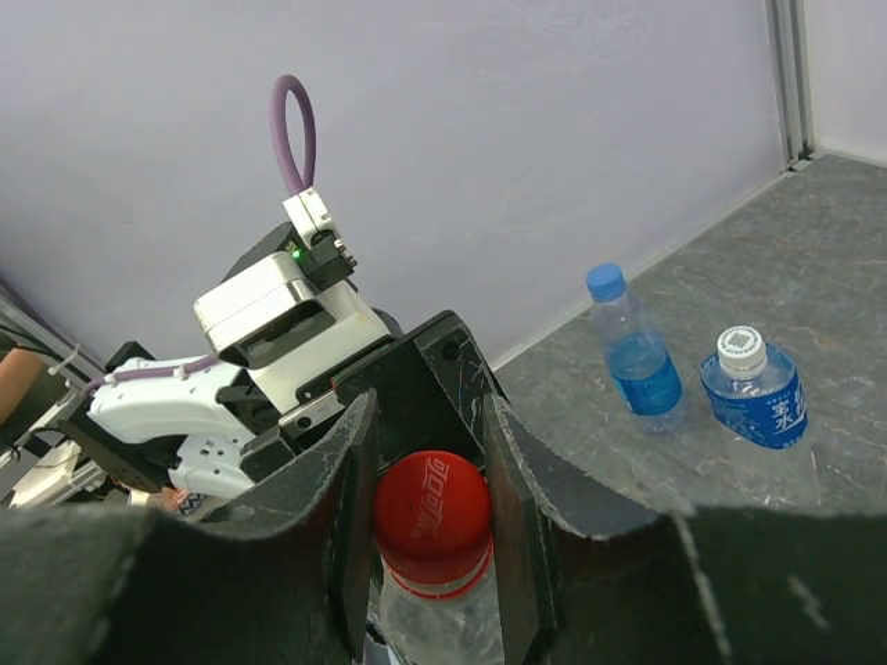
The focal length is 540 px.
Left/right direction to push the red cap @ (433, 511) to the blue cap @ (604, 280): right.
Which way the red cap @ (433, 511) moves to reach the white cap @ (740, 342), left or right in the image: right.
In image terms, the vertical direction the red cap @ (433, 511) must move to reach the blue cap @ (604, 280) is up.
the red cap @ (433, 511) is the destination; in depth from the camera, the white cap @ (740, 342) goes closer
Looking at the image, the white cap @ (740, 342) is positioned relative to the red cap @ (433, 511) in this vertical direction: up.
In distance from the camera, the blue cap @ (604, 280) compared with the red cap @ (433, 511) is farther.
